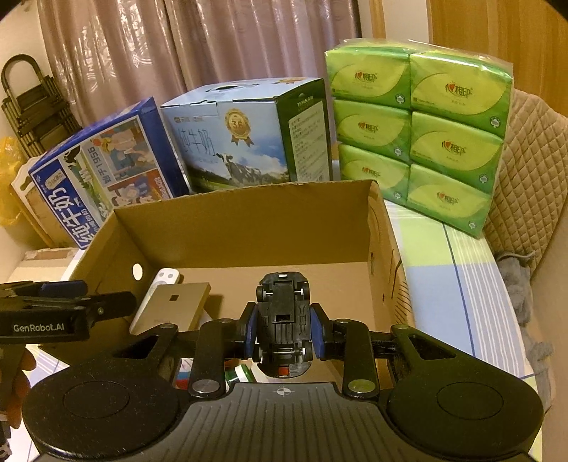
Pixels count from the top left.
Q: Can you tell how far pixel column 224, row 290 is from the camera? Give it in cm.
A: Maybe 34.7 centimeters.
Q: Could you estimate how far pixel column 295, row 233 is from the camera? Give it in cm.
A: Looks like 31.2 centimeters.
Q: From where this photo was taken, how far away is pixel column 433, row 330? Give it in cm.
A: Pixel column 433, row 330 sits about 25.8 centimeters away.
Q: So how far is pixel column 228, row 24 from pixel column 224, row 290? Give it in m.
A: approx 1.285 meters
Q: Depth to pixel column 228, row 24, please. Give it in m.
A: It's about 0.930 meters away.
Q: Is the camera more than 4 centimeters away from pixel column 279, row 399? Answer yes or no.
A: Yes.
